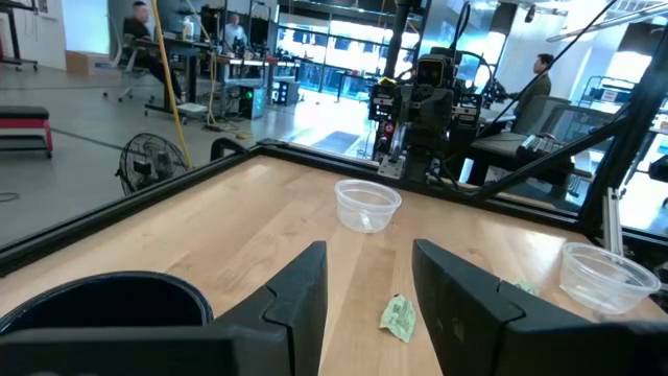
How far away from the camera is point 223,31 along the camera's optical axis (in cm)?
418.1

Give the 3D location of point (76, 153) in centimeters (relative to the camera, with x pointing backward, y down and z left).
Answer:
(-280.4, -32.3, 218.1)

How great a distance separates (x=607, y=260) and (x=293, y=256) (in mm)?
451

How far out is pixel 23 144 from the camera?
2532 millimetres

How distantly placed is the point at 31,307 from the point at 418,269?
20.4cm

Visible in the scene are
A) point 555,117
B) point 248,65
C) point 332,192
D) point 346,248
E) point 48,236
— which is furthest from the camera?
point 248,65

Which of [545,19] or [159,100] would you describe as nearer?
[545,19]

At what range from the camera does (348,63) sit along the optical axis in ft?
15.107

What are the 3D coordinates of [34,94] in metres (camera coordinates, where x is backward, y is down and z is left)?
(-4.071, -1.180, 3.673)

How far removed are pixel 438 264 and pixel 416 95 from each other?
1.756ft

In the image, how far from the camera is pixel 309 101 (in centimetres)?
495.0

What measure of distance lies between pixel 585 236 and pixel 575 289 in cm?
30.6

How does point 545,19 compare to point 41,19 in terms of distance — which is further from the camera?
point 41,19

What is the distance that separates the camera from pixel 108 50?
204.74 inches

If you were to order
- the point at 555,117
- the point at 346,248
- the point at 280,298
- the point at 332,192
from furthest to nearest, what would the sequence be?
the point at 555,117 > the point at 332,192 > the point at 346,248 > the point at 280,298

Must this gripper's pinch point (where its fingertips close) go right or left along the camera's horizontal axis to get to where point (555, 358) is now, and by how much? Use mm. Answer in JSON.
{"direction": "right", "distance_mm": 20}

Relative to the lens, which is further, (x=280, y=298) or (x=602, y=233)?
(x=602, y=233)

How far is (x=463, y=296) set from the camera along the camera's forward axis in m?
0.072

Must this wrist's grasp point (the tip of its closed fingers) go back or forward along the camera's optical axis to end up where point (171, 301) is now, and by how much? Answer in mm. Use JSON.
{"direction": "forward", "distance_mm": 103}

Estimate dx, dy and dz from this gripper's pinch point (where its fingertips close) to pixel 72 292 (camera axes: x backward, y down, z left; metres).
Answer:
(-0.084, 0.040, 0.163)

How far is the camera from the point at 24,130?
101.42 inches

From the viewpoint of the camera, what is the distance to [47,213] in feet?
6.261

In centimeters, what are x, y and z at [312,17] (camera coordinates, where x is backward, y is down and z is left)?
(-457.2, -236.7, 32.8)

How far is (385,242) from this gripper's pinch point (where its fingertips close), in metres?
0.402

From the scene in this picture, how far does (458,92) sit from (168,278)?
1.732ft

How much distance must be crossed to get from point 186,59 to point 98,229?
15.411ft

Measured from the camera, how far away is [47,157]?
2608 mm
